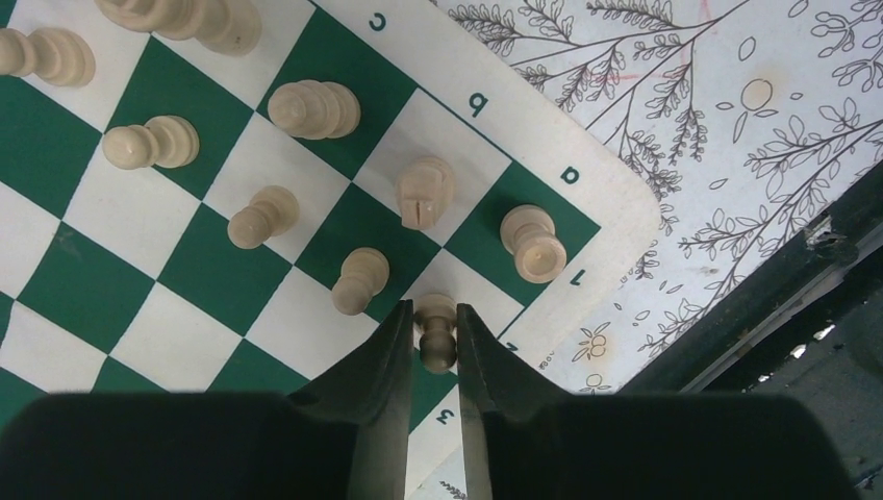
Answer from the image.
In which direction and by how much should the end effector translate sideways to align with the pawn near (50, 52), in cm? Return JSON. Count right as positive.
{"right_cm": -11.0}
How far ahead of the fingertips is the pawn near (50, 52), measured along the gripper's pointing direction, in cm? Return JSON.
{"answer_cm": 4.4}
